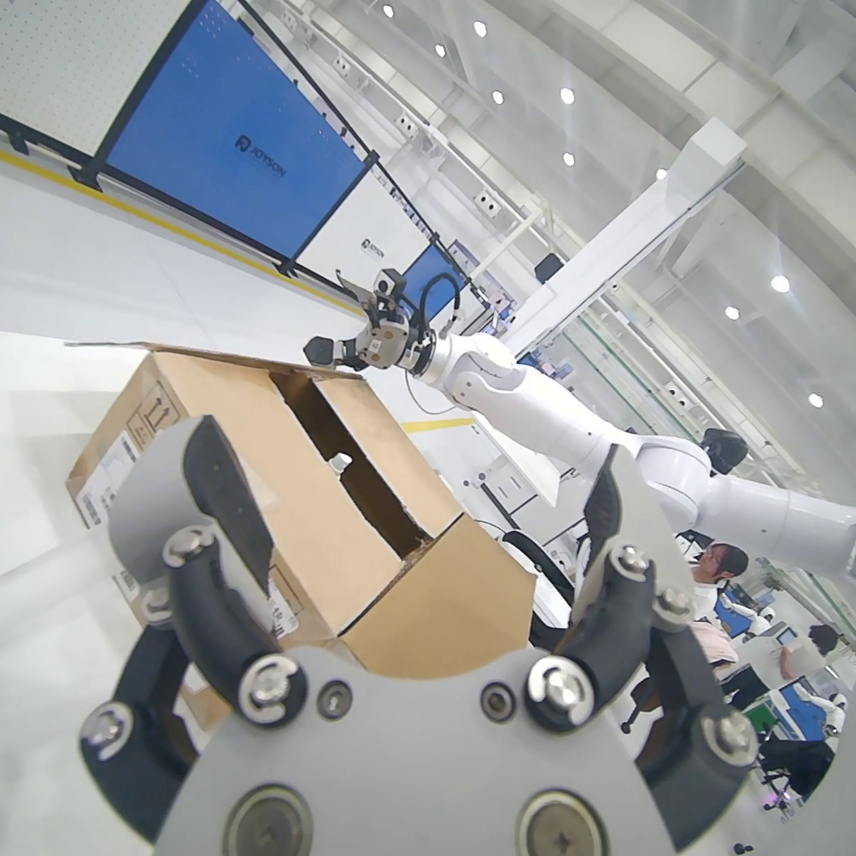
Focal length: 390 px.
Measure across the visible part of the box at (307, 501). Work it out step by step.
Actual size ≈ 40.3 cm
Endpoints: (125, 389), (527, 637)
Size in the image = √((527 - 125)² + (637 - 389)²) = 472 px
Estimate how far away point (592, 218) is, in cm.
532.1
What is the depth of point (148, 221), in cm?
210.8
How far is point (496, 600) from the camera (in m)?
0.380
